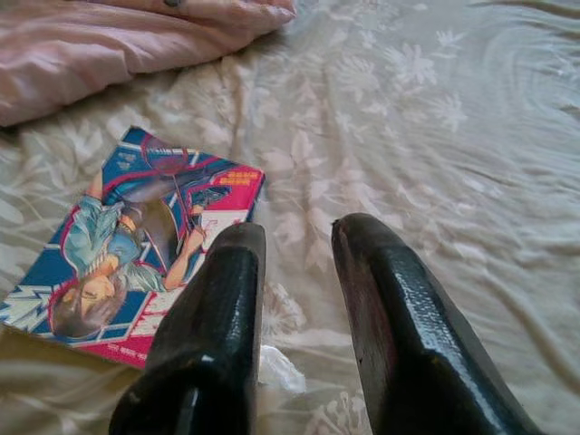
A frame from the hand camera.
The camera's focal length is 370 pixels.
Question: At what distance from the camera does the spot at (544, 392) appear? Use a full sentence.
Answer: The spot at (544, 392) is at a depth of 30.1 centimetres.

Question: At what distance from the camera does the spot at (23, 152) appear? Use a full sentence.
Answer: The spot at (23, 152) is at a depth of 35.5 centimetres.

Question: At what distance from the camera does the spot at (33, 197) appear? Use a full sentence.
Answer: The spot at (33, 197) is at a depth of 33.3 centimetres.

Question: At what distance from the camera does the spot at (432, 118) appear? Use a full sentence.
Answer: The spot at (432, 118) is at a depth of 47.0 centimetres.

